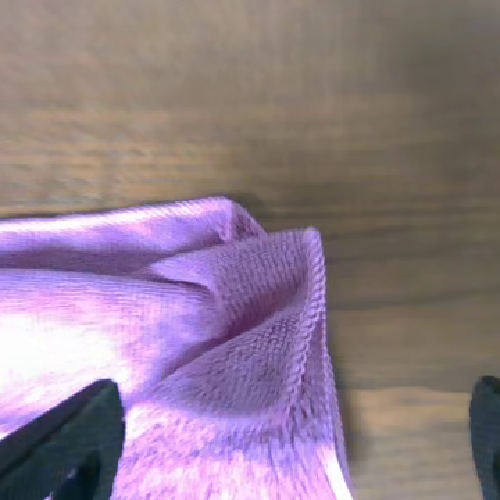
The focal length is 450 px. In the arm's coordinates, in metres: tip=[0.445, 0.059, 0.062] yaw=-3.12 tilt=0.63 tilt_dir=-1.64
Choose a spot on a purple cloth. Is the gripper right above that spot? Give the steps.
Purple cloth: at (153, 297)
Spot straight below the gripper: (282, 395)
Error right in the image ≈ -0.042 m
Error up in the image ≈ 0.029 m
Image right, in the arm's axes = (cos(yaw), sin(yaw)) = (cos(-3.12), sin(-3.12)) = (-1.000, -0.022)
Image up, in the arm's axes = (-sin(yaw), cos(yaw)) = (0.022, -1.000)
Move = error right × image right + error up × image up = -0.042 × (-1.000, -0.022) + 0.029 × (0.022, -1.000) = (0.043, -0.028) m
New position = tip + move = (0.445, 0.059) + (0.043, -0.028) = (0.488, 0.031) m
Length of the move = √(0.043² + (-0.028)²) = 0.051 m
Lined up (within 0.02 m)? 0.051 ≥ 0.02, so no
